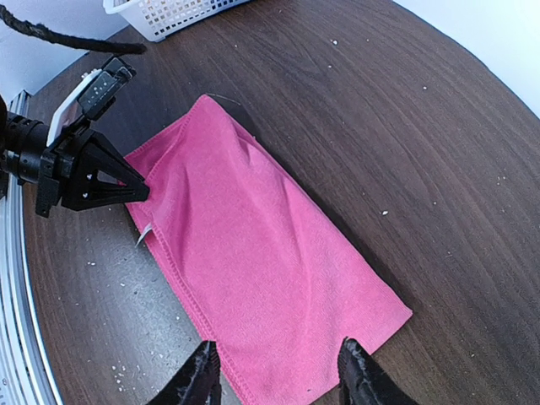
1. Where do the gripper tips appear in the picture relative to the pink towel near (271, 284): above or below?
below
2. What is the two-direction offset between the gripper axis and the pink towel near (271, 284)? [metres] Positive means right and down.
[-0.004, 0.065]
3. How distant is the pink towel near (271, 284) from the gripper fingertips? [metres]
0.134
